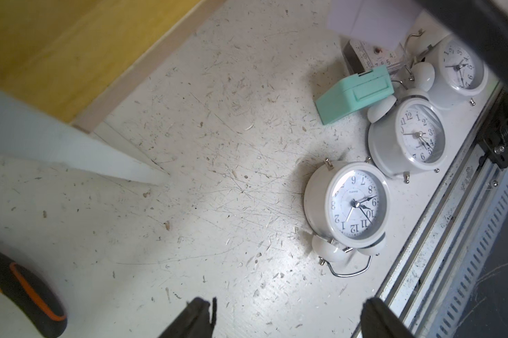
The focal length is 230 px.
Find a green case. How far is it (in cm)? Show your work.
Position in the image: (358, 90)
Endpoints: (346, 77), (360, 108)
Apparent span = √((360 − 346)² + (108 − 77)²) = 34 px
Actual span ≈ 3.1 cm
Distance = focal length × actual span / apparent span = 230 × 3.1 / 34 = 21.0 cm
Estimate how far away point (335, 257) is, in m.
0.23
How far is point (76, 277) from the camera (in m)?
0.19
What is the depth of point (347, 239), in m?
0.22
